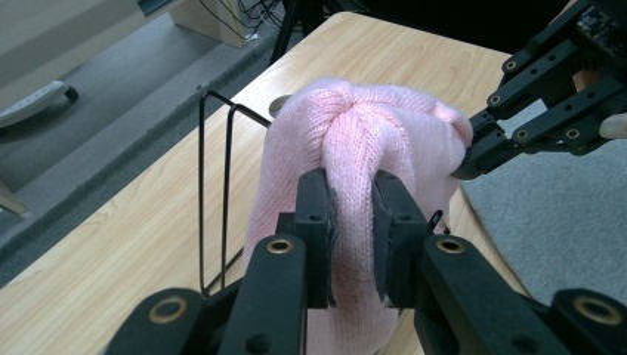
**Question:** Camera distance of the fabric at (355, 161) (cm)?
**Answer:** About 9.6 centimeters

**Question:** How far is pixel (266, 89) to the fabric at (355, 161) (cm)?
**Answer:** About 40.6 centimeters

**Question:** Of the two, pixel (295, 56) and pixel (99, 55), which is closest to the camera?
**Answer:** Pixel (295, 56)

**Question:** How long would a straight line from pixel (99, 55) to pixel (497, 79) be (cm)?
**Answer:** About 196.0 centimeters

**Question:** Compare the depth of pixel (266, 89) and pixel (101, 151). Which is farther?
**Answer:** Pixel (101, 151)

**Question:** Find the distance between pixel (68, 318) and the camera. Give it in cm.
**Answer:** About 31.0 centimeters

